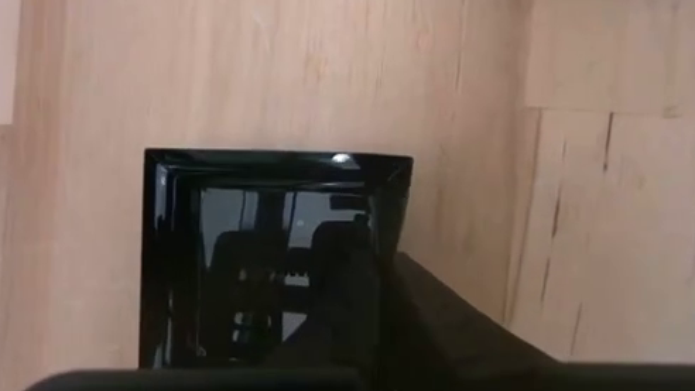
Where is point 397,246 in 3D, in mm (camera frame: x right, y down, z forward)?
(12, 13, 114)

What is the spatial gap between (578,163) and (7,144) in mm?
151

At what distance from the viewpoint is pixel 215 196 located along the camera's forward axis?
4.15 inches

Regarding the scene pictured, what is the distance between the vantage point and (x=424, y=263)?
113mm

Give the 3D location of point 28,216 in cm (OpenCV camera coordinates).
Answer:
(-8.8, 0.6, 12.4)

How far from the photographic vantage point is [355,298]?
0.079 meters

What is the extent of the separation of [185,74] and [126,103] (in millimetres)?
18

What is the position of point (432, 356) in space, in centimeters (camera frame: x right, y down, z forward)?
(1.3, 2.4, 6.8)

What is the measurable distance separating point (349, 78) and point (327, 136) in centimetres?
1.6

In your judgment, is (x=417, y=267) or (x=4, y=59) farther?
(x=4, y=59)

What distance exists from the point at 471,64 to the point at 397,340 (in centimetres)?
6.8

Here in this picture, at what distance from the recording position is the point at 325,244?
105 mm

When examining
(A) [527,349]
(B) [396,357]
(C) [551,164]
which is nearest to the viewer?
(A) [527,349]

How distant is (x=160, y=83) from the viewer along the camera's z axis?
120 mm

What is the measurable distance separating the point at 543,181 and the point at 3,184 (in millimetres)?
144

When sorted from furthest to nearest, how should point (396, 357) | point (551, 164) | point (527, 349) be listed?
point (551, 164) > point (396, 357) > point (527, 349)

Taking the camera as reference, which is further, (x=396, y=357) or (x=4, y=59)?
(x=4, y=59)

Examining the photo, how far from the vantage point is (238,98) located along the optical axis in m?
0.118

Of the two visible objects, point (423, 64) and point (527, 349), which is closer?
point (527, 349)

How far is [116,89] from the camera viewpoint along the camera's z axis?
12.1cm

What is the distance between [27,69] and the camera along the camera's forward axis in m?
0.124

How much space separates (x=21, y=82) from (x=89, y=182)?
0.114 feet

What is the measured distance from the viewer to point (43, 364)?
12.3 cm
